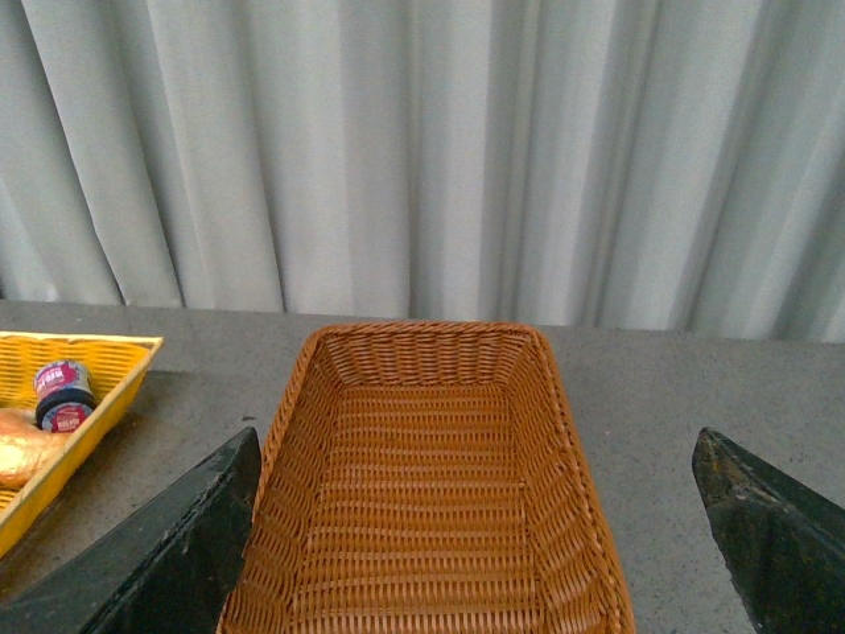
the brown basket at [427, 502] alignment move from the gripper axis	Left: 0.6 centimetres / down: 26.5 centimetres.
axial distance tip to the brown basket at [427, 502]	21.6 centimetres.
